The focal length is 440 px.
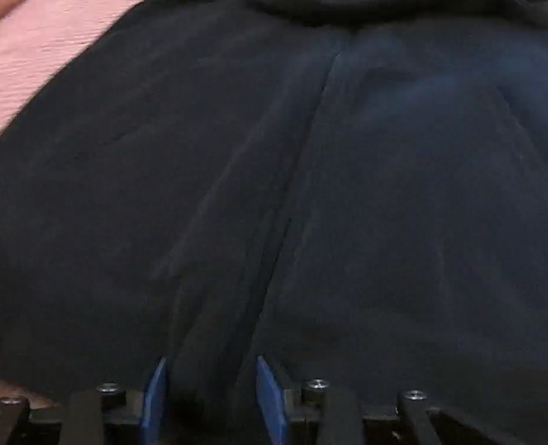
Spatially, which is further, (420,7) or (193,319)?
(420,7)

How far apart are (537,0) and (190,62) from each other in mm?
369

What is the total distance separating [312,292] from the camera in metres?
0.188

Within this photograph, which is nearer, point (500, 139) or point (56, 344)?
point (56, 344)

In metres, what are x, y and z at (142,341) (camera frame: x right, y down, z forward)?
(-0.054, 0.049, 0.173)

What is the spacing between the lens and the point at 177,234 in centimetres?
21.5

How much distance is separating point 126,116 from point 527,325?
0.279m

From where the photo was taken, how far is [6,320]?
0.612 feet

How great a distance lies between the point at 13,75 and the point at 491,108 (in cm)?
46.9

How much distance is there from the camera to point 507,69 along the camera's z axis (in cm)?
29.9

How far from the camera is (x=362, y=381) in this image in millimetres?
161

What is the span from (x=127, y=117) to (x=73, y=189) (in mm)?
74

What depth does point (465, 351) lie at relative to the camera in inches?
6.40

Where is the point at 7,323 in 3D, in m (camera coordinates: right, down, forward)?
(-0.131, 0.049, 0.186)

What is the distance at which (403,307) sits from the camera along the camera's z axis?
0.180 metres

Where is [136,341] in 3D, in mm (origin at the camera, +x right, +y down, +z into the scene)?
(-57, 49, 173)

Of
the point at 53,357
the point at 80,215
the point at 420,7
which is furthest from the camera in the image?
the point at 420,7

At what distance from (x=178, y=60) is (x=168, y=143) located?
112 mm

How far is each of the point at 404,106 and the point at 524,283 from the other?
0.454 feet

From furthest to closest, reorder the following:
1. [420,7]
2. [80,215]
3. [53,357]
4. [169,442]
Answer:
[420,7]
[80,215]
[53,357]
[169,442]

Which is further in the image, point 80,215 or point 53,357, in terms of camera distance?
point 80,215

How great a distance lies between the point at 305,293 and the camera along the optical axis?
188 mm

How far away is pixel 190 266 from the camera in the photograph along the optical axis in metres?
0.198
